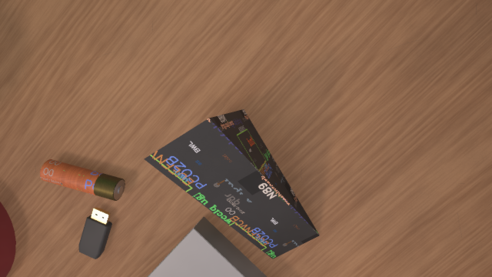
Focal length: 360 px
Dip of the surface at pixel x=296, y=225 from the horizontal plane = 40 degrees
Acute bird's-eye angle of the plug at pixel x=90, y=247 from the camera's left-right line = 70 degrees
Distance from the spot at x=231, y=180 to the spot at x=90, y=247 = 16 cm
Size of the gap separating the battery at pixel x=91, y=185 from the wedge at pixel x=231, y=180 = 7 cm
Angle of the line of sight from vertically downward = 13 degrees
